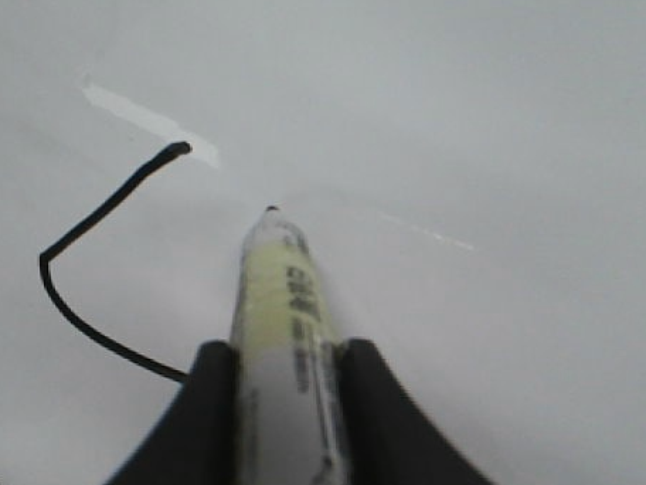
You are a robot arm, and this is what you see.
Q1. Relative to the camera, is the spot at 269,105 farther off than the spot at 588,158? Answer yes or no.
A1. Yes.

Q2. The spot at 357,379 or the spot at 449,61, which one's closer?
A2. The spot at 357,379.

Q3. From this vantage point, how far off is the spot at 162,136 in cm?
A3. 20.8 centimetres.

